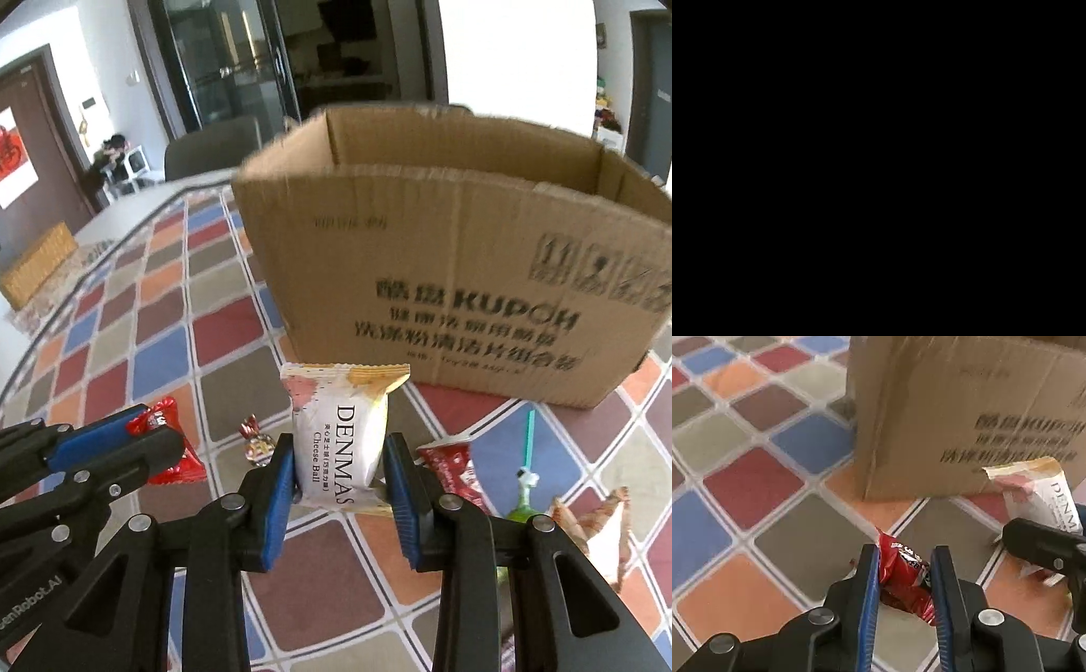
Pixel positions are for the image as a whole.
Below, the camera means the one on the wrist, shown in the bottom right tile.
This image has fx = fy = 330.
- In this photo, does pixel (974, 467) lie less than 10 centimeters from the point the shot was taken from?
- Nope.
- Please identify which of the checkered tablecloth at (694, 493) and the red candy packet at (905, 581) is nearest the camera.
- The red candy packet.
- depth of pixel (1042, 516)
[cm]
- Around 14.6 centimeters.
- Give me the depth of pixel (774, 452). [cm]
- Around 28.3 centimeters.
- What's the camera depth reading for pixel (698, 501)? [cm]
- Around 23.9 centimeters.
- Tell me the distance between the camera and pixel (687, 504). [cm]
- Around 23.6 centimeters.
- What's the range from the camera to pixel (850, 617)? [cm]
- Around 8.0 centimeters.
